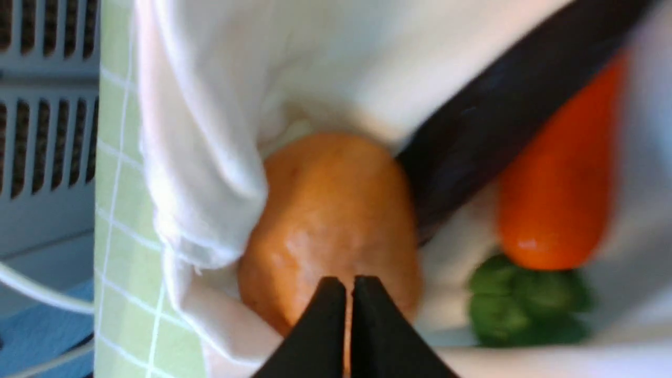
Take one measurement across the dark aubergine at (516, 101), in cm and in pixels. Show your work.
True size ~ 2.7 cm
Opposite edges: (485, 69), (541, 127)
Size in pixels = sqrt((541 - 485)**2 + (127 - 69)**2) = 81 px
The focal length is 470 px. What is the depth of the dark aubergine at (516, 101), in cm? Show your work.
Distance from the camera = focal length * true size / size in pixels = 470 * 2.7 / 81 = 15.7 cm
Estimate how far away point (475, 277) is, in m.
0.199
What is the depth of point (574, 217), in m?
0.161
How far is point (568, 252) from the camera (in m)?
0.162
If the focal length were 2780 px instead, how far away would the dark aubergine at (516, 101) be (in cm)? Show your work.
Distance from the camera = focal length * true size / size in pixels = 2780 * 2.7 / 81 = 92.7 cm
